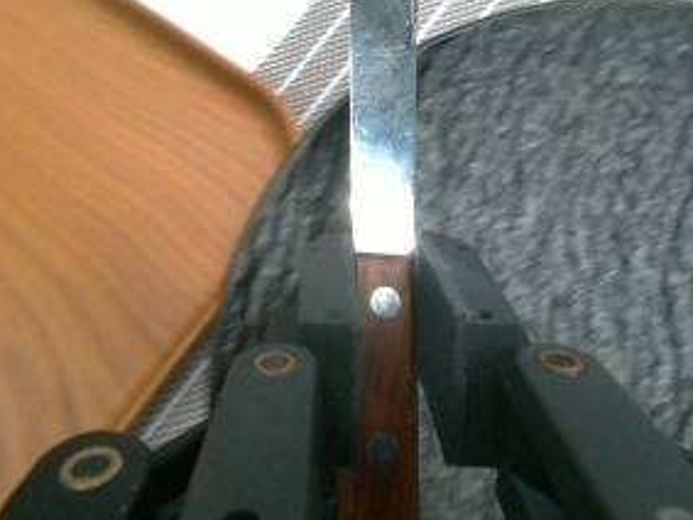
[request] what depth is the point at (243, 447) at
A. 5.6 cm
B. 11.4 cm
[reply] A
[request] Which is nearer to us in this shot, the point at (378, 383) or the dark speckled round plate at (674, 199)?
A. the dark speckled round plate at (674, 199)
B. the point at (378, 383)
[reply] B
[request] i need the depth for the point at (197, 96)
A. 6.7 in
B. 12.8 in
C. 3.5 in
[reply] A
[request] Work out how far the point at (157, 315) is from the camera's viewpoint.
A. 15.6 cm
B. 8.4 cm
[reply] A
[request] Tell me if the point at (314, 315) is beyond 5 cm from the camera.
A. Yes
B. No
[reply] A
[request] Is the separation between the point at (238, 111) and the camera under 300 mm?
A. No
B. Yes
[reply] B
